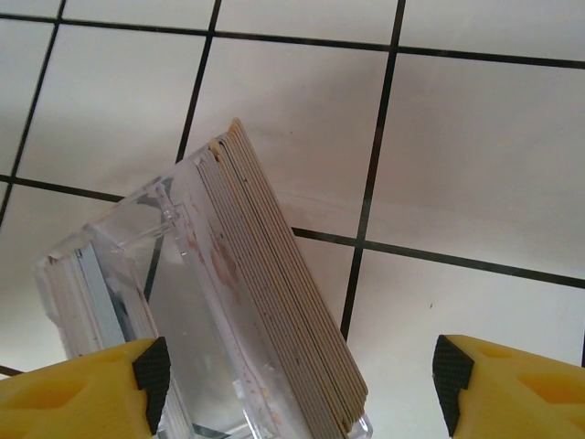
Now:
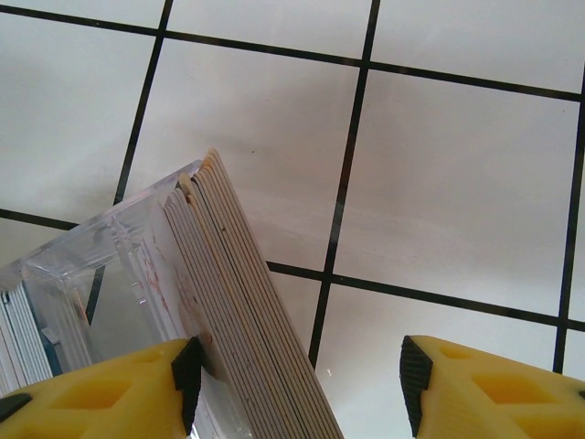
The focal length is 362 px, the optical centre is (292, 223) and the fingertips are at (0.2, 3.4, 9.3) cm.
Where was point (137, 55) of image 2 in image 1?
[190, 54]
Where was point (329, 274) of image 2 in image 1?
[361, 241]
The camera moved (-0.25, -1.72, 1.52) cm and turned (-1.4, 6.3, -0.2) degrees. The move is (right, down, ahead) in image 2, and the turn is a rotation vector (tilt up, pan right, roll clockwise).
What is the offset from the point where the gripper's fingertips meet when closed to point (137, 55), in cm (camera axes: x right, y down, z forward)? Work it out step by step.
In image 1: (190, 54)
Lens distortion: small
Without the rotation = (190, 54) rotated by (1.4, -6.3, 0.2) degrees = (145, 36)
Parallax in y = 36 - 55 = -19 px
Pixels from centre = 36 - 223 = -187 px
Depth = (focal length * move down - pixels from centre * move ahead) / parallax = (362 * (-1.72) - (-187) * 1.52) / (-19) = (-622.64 - (-284.24)) / (-19) = -338.4 / (-19) = 17.8 cm
Right of the camera = (x - centre x) * depth / focal length = (137 - 292) * 17.8 / 362 = -7.6 cm
Down from the camera = (y - centre y) * depth / focal length = (55 - 223) * 17.8 / 362 = -8.3 cm
Offset = (right, down, depth) - fingertips = (-7.6, -8.3, 17.8) - (0.2, 3.4, 9.3) = (-7.8, -11.7, 8.5) cm
Between the fingers? no
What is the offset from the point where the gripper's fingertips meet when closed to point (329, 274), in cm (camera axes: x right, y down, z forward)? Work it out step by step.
In image 1: (361, 241)
Lens distortion: small
Without the rotation = (361, 241) rotated by (1.4, -6.3, 0.2) degrees = (320, 232)
Parallax in y = 232 - 274 = -42 px
Pixels from centre = 232 - 223 = 9 px
Depth = (focal length * move down - pixels from centre * move ahead) / parallax = (362 * (-1.72) - 9 * 1.52) / (-42) = (-622.64 - 13.68) / (-42) = -636.32 / (-42) = 15.2 cm
Right of the camera = (x - centre x) * depth / focal length = (329 - 292) * 15.2 / 362 = 1.6 cm
Down from the camera = (y - centre y) * depth / focal length = (274 - 223) * 15.2 / 362 = 2.1 cm
Offset = (right, down, depth) - fingertips = (1.6, 2.1, 15.2) - (0.2, 3.4, 9.3) = (1.4, -1.3, 5.9) cm
Between the fingers? no
